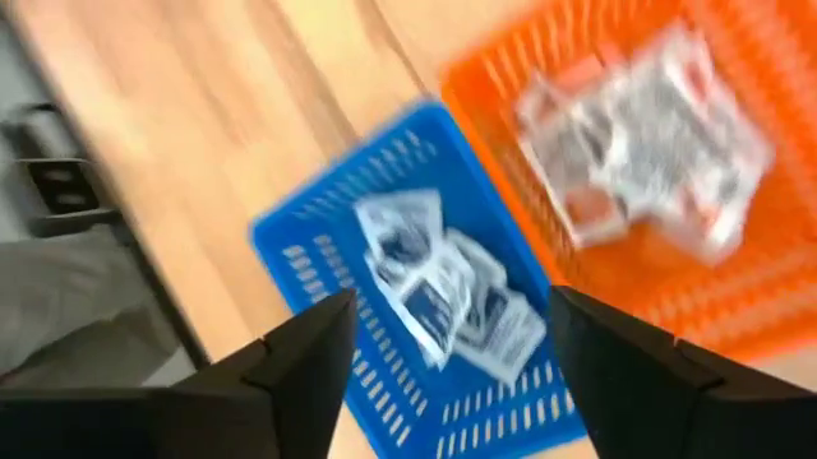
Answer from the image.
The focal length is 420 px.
From the wrist camera's point of view, how high or low is the orange basket at (640, 140) relative to the gripper's aim? I need it in cm. Round it. Say it as you would aloud.

Three centimetres up.

What's the depth of the orange basket at (640, 140) in this frame? I need it in cm. Round it. Say it as you would aloud.

Seventeen centimetres.

If I wanted my jaws lined up with the orange basket at (640, 140), how far would I slide sideways? I need it in cm. Round it. Say it as you would aloud.

Nine centimetres right.

